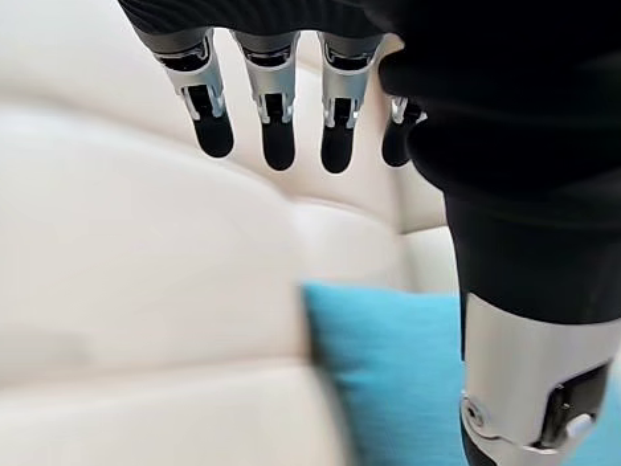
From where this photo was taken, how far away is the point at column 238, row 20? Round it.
9 cm
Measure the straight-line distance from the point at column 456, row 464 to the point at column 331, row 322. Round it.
17 cm
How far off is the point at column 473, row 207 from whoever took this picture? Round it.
6 cm
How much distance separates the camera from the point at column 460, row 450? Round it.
38 cm
